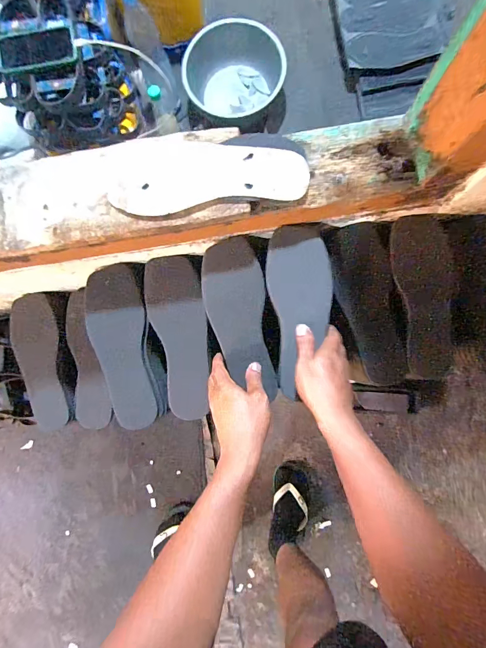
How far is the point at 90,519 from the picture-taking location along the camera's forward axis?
1047 mm

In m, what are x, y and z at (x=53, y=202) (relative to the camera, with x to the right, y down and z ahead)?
(-0.248, -0.159, 0.457)

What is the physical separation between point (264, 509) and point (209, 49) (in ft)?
4.470

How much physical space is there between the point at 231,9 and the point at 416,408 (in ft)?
4.946

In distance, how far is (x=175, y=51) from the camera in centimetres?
100.3

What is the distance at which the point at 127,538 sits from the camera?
1023 millimetres

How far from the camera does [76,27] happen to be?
29.51 inches

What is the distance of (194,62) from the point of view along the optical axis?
40.60 inches

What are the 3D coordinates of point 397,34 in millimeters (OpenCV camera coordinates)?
(428, -800, 968)

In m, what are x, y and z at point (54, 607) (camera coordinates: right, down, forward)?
(-0.552, 0.831, 1.025)

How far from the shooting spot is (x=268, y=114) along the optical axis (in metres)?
1.125

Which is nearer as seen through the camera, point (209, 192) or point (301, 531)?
point (209, 192)

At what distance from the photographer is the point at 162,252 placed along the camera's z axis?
537mm

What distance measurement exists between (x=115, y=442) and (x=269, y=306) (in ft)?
2.633

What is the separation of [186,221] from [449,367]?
0.928 m

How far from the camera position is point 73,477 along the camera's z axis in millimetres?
1065

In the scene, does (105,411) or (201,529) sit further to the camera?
(105,411)

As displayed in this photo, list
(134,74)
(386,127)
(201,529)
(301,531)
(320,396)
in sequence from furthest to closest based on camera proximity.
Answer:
(301,531) > (134,74) > (386,127) > (320,396) > (201,529)

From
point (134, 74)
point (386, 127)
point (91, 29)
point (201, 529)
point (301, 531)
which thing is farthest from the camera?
point (301, 531)

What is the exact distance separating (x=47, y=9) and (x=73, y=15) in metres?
0.050

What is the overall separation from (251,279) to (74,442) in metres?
0.882

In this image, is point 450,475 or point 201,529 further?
point 450,475

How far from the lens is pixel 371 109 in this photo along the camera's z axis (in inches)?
42.20
